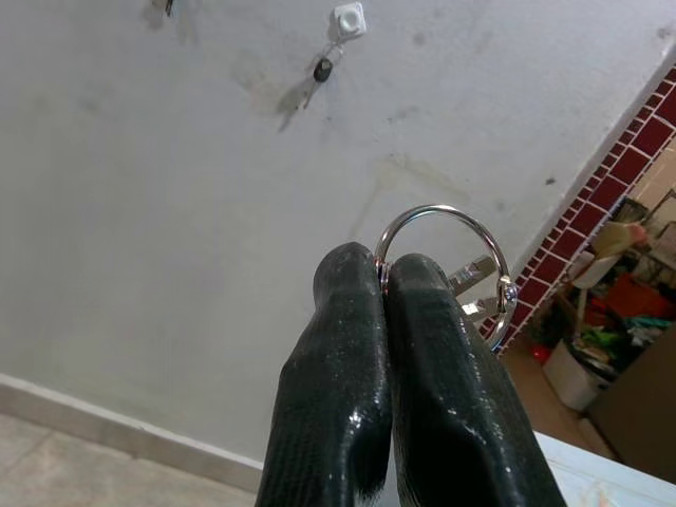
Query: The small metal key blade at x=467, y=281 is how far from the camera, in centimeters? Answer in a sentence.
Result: The estimated depth of the small metal key blade at x=467, y=281 from the camera is 10.6 centimeters.
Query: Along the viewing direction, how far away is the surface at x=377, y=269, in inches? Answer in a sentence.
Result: In this image, the depth of the surface at x=377, y=269 is roughly 3.8 inches.
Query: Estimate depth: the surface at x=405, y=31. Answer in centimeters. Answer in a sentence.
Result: The distance between the lens and the surface at x=405, y=31 is 65.3 centimeters.
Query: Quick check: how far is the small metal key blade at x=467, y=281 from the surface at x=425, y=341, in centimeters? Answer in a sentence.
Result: The segment joining the small metal key blade at x=467, y=281 and the surface at x=425, y=341 has a length of 4.4 centimeters.
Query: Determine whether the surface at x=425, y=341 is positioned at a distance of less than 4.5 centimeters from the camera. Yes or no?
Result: No.
